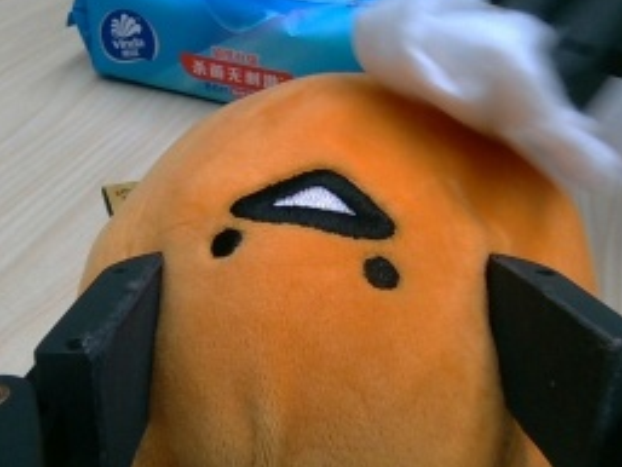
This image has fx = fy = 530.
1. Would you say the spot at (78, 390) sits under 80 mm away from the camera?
yes
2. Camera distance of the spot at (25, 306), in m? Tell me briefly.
From the viewpoint of this photo, the spot at (25, 306) is 0.186 m away.
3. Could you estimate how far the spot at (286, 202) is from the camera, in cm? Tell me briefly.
The spot at (286, 202) has a depth from the camera of 8.8 cm.
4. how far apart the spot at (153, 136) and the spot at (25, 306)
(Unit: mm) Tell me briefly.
The Euclidean distance from the spot at (153, 136) to the spot at (25, 306) measures 114 mm.
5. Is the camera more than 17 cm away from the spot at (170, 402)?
no
